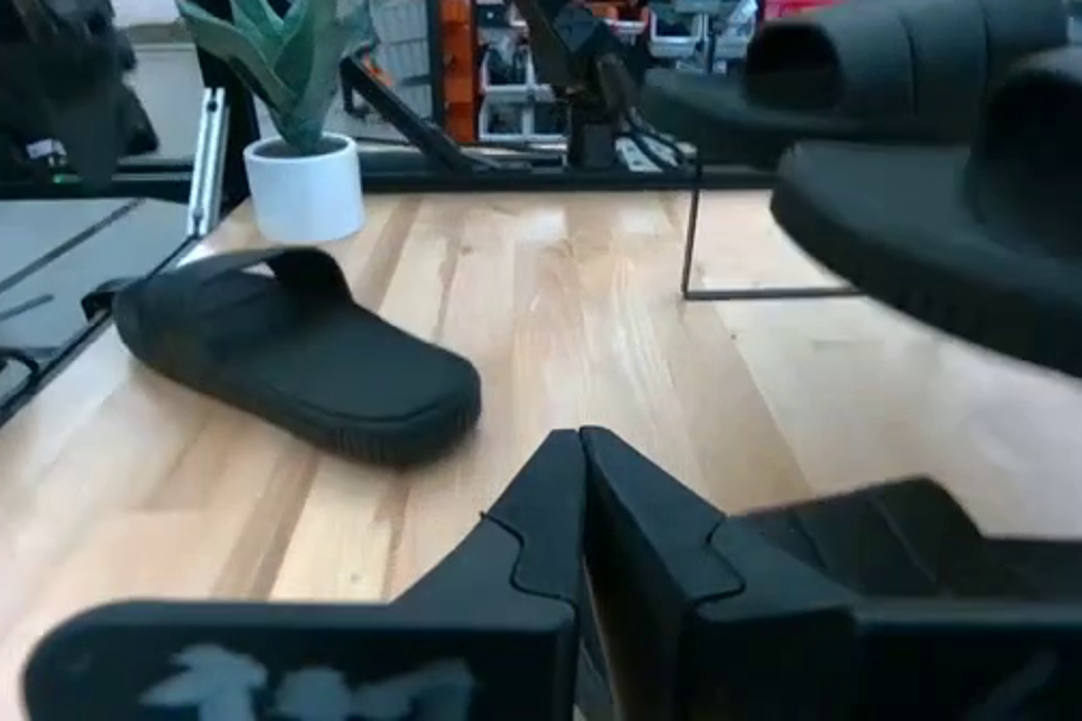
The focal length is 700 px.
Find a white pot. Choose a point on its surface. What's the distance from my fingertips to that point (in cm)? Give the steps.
Where the fingertips would meet: pixel (577, 454), depth ≈ 10.9 cm
White pot: pixel (303, 185), depth ≈ 56.6 cm
Forward = object depth - fingertip depth = 56.6 - 10.9 = 45.7 cm
Right of the fingertips ≈ -17.9 cm
Down from the fingertips ≈ -14.1 cm
Total distance = √(forward² + right² + down²) = √(45.7² + (-17.9)² + (-14.1)²) = 51.1 cm
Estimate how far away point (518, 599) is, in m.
0.057
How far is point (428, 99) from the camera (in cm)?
237.7
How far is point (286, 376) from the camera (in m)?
0.361
